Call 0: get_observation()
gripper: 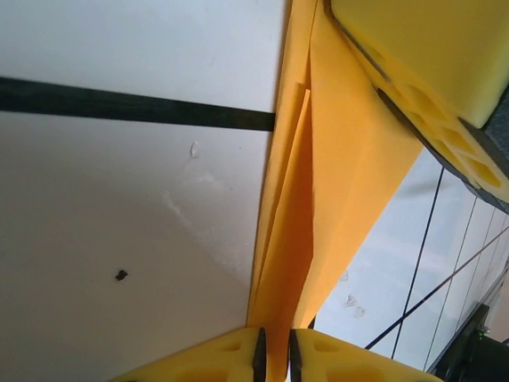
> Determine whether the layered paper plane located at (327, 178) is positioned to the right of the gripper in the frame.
Yes.
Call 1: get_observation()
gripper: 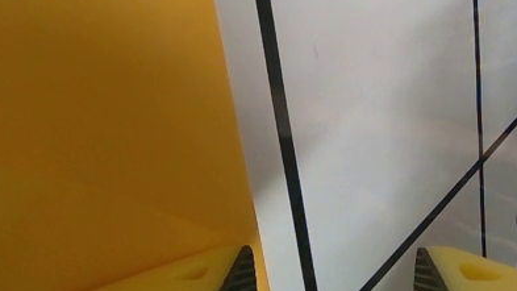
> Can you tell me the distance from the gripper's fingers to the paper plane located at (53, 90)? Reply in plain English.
Straight-line range from the fingertips to the paper plane located at (53, 90): 5.6 cm.
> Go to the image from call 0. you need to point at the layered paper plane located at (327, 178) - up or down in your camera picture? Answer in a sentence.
Going by the hand-eye camera, the hand must shift toward the layered paper plane located at (327, 178) up.
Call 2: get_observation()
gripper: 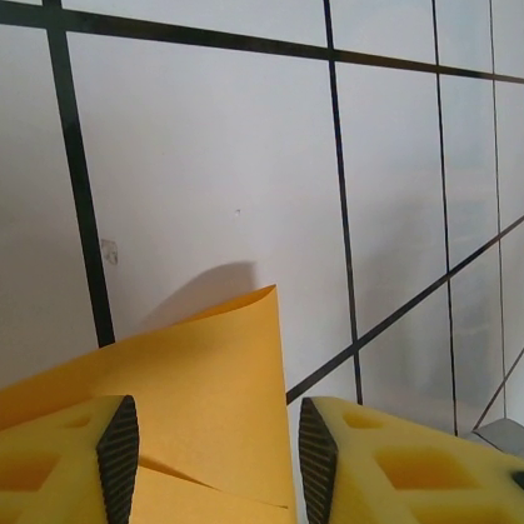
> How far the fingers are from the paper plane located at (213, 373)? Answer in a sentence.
From the end effector fingertips to the paper plane located at (213, 373) it is 2.3 cm.
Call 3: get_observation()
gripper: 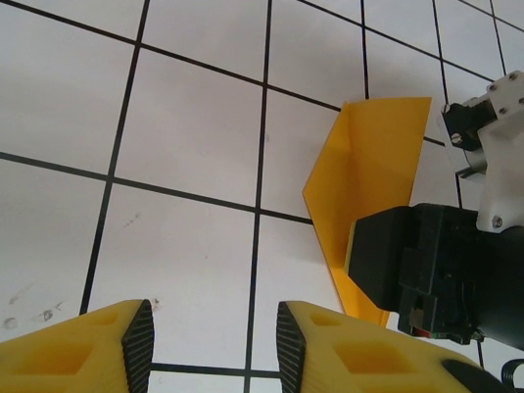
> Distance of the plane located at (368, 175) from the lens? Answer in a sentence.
Relative to the camera, the plane located at (368, 175) sits at a depth of 29.2 cm.
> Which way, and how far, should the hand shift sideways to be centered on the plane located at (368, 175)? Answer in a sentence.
The horizontal offset in the image from the tool tip to the plane located at (368, 175) is 11.8 cm right.
